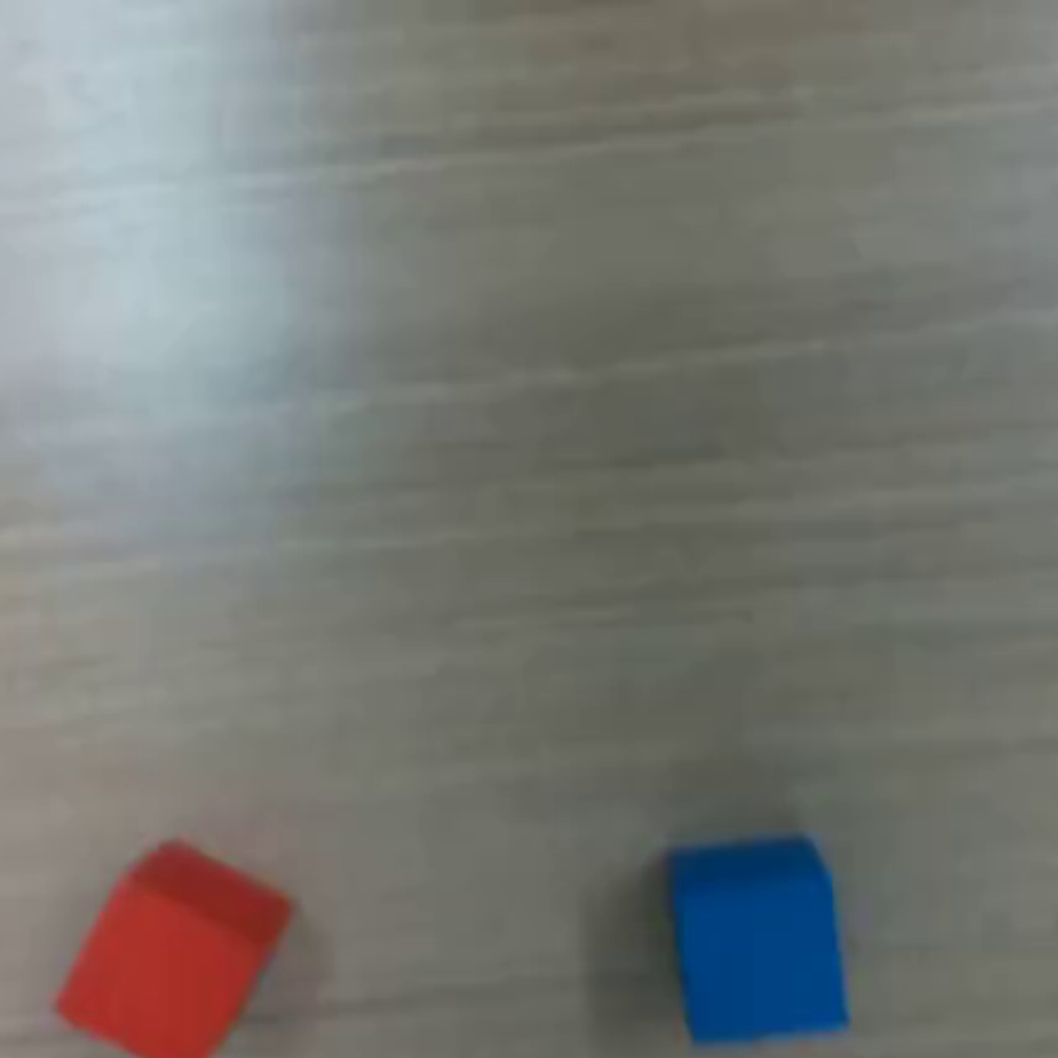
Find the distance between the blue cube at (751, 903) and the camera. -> 24.0 centimetres
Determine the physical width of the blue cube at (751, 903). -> 2.5 centimetres
